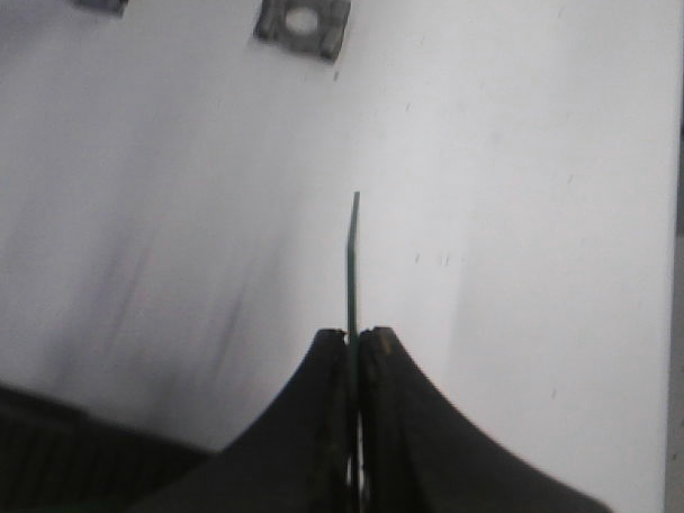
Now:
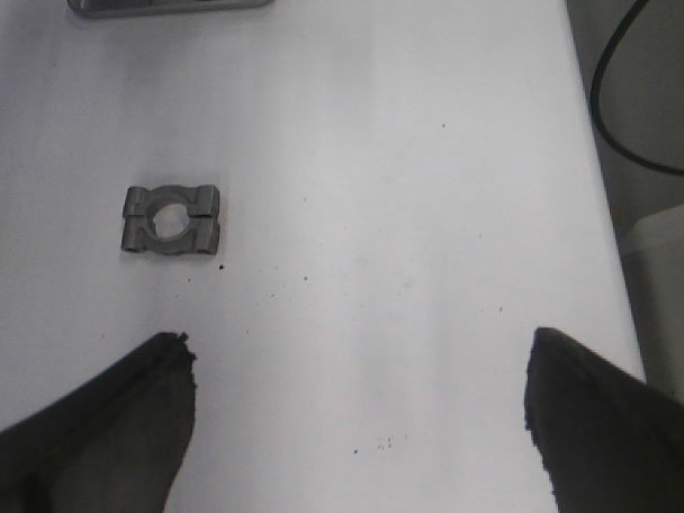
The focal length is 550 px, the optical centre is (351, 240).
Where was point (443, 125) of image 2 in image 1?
[560, 15]
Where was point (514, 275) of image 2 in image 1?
[592, 150]
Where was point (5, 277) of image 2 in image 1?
[139, 27]
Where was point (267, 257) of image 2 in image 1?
[379, 77]
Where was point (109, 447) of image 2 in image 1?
on the gripper
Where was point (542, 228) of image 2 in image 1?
[625, 121]
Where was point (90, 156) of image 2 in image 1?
out of view
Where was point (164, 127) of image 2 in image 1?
out of view
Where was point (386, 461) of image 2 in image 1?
[446, 261]
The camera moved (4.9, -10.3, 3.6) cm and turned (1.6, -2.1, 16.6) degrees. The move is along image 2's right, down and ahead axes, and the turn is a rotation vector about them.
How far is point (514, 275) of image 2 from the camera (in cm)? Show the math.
Match in image 1: (592, 150)
Lens distortion: small
Without the rotation = (592, 150) rotated by (-1.6, 2.1, -16.6) degrees = (580, 96)
Parallax in y = 96 - 275 = -179 px
Pixels from centre = 96 - 240 = -144 px
Depth = (focal length × move down - pixels from centre × move ahead) / parallax = (550 × (-10.3) - (-144) × 3.6) / (-179) = (-5665 - (-518.4)) / (-179) = -5146.6 / (-179) = 28.8 cm
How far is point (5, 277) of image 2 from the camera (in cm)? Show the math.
Match in image 1: (139, 27)
Lens distortion: small
Without the rotation = (139, 27) rotated by (-1.6, 2.1, -16.6) degrees = (115, 112)
Parallax in y = 112 - 277 = -165 px
Pixels from centre = 112 - 240 = -128 px
Depth = (focal length × move down - pixels from centre × move ahead) / parallax = (550 × (-10.3) - (-128) × 3.6) / (-165) = (-5665 - (-460.8)) / (-165) = -5204.2 / (-165) = 31.5 cm
